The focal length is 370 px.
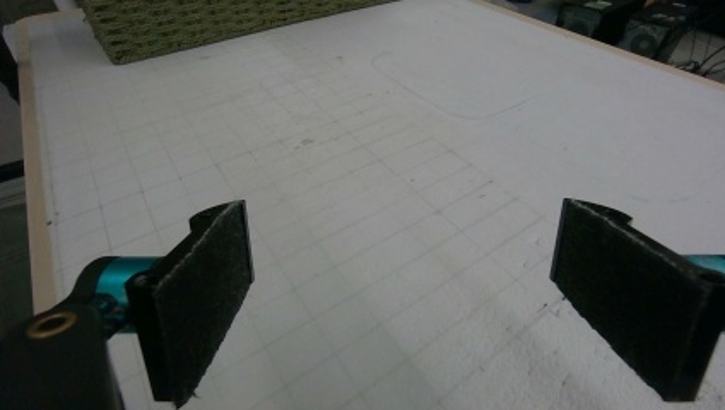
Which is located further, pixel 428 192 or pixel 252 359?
pixel 428 192

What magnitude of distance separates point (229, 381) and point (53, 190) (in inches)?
7.18

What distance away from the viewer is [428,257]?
0.653 feet

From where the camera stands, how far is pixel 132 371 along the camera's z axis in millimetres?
155

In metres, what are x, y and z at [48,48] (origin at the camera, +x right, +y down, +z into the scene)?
(-0.331, -0.167, 0.391)

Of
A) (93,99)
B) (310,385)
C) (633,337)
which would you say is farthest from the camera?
(93,99)

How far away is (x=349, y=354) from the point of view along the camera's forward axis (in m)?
0.161

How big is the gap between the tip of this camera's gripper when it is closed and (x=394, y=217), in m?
0.107

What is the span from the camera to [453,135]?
0.901 ft

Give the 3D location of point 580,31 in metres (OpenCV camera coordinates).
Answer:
(0.818, -0.651, 1.372)

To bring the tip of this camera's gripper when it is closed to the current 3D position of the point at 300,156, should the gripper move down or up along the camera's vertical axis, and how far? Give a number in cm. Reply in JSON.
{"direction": "up", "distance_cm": 4.3}

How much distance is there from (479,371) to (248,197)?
0.160m

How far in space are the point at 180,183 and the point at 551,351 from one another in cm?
22.9

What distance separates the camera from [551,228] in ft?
0.698

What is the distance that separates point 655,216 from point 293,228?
21.5 centimetres

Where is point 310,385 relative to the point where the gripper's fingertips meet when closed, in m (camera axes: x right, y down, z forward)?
(-0.030, 0.065, 0.039)

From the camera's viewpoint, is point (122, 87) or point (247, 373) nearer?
point (247, 373)

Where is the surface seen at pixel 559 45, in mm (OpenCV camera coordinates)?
(213, -172, 394)

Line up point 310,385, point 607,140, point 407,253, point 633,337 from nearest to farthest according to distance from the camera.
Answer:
point 633,337, point 310,385, point 407,253, point 607,140

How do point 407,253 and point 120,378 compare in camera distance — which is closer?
point 120,378

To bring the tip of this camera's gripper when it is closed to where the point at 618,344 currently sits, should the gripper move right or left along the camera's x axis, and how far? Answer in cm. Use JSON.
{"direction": "right", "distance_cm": 4.5}

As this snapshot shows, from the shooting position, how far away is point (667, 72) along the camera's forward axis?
13.62 inches

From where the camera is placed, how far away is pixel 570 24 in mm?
1389

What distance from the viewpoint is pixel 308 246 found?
204mm

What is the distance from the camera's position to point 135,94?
0.320m

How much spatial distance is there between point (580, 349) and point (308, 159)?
0.619 feet
